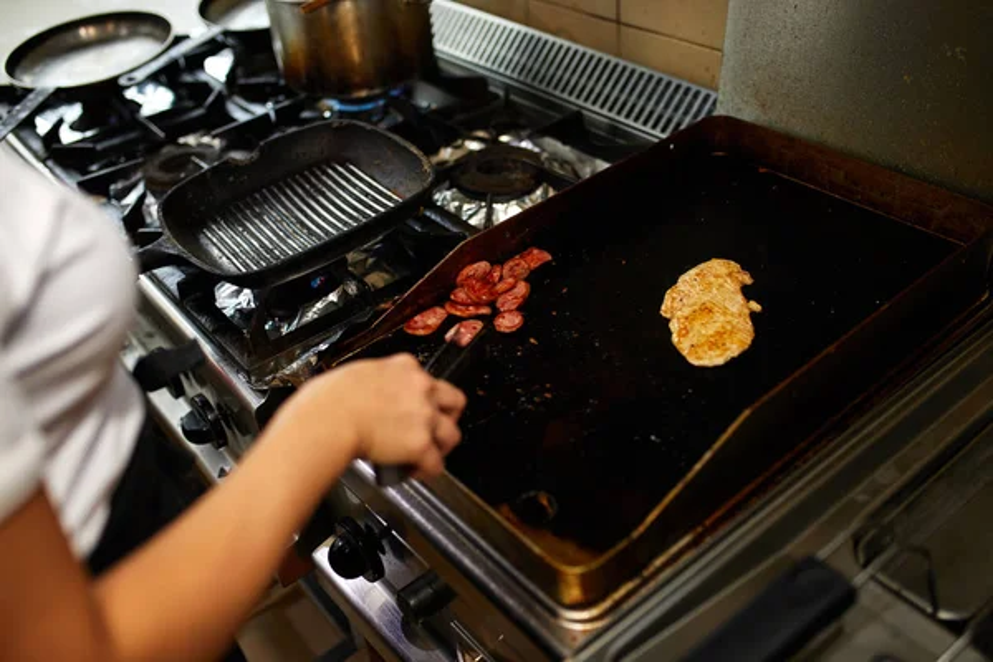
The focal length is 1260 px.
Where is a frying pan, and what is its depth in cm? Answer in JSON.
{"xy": [290, 204], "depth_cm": 140.0}
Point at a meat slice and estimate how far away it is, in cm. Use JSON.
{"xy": [710, 313], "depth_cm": 116.3}
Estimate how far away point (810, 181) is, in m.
1.321
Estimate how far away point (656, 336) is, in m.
1.186
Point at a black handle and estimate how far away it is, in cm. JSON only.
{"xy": [169, 57], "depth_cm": 171.6}
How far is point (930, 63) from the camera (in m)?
1.186
